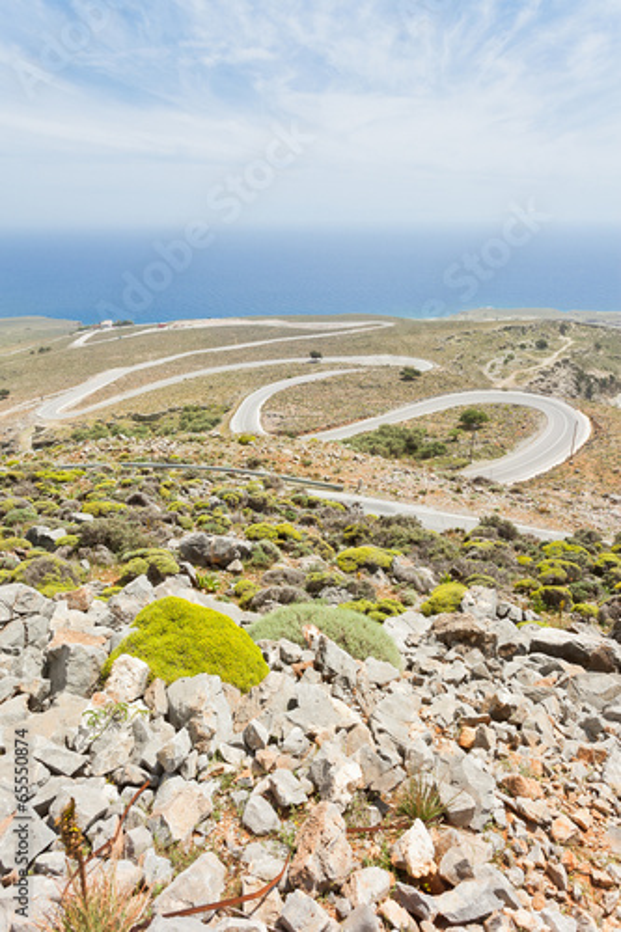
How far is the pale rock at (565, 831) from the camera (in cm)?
505.5
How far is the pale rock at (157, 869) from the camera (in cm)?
409.4
